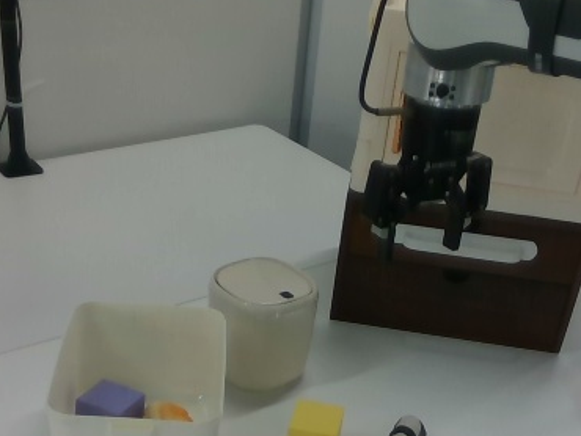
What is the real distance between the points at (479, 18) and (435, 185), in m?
0.26
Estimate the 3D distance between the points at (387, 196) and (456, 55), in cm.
20.7
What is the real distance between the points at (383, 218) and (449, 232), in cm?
11.1
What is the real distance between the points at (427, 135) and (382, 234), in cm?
11.2
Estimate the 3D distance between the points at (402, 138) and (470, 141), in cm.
6.8
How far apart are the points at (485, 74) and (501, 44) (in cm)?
17.3
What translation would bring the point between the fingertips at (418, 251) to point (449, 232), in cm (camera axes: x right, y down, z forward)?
3.7, -2.3, 1.5
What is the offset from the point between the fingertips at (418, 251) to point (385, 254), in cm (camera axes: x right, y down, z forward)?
-3.9, 0.7, -3.0
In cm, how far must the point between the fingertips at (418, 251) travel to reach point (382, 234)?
6.3
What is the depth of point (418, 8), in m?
0.79
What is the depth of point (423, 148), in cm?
95.4
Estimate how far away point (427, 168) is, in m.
0.98
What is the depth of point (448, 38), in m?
0.78
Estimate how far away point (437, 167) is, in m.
0.98
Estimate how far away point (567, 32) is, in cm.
70.6
